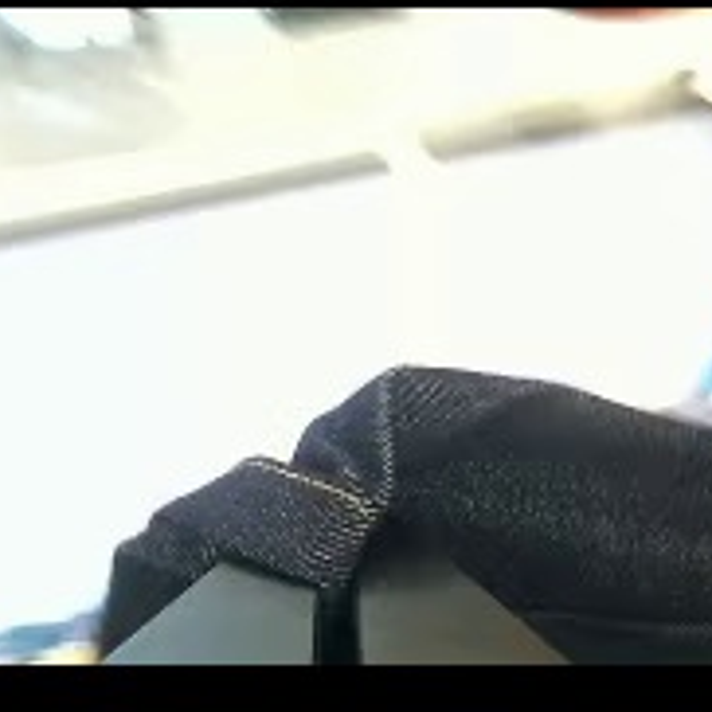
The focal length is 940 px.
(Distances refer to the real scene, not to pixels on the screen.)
Please compute the straight-line distance between the point at (138, 205) and the point at (549, 123).
521 mm
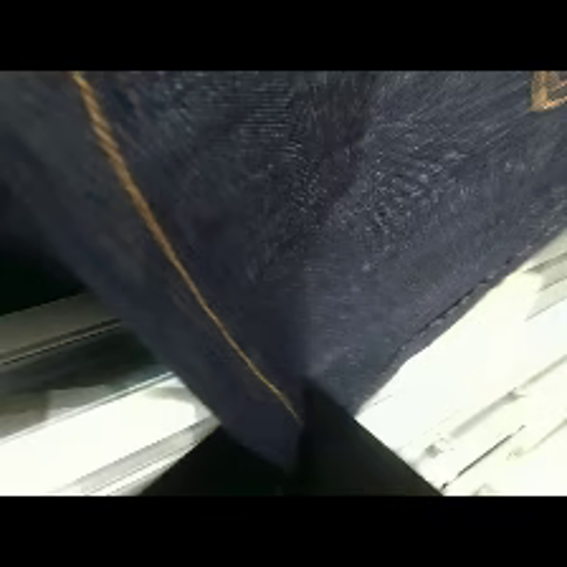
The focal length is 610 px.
Please compute the straight-line distance between the point at (64, 467) and the point at (469, 474).
265 mm
